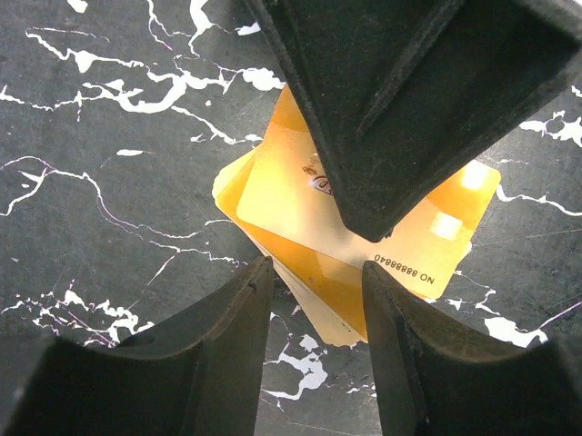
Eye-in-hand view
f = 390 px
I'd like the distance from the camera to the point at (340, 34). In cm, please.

8.2

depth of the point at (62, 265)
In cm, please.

17.2

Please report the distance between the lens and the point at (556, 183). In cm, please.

15.0

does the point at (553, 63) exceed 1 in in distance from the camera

Yes.

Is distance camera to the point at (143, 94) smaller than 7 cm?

No.

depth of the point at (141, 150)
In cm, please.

16.3

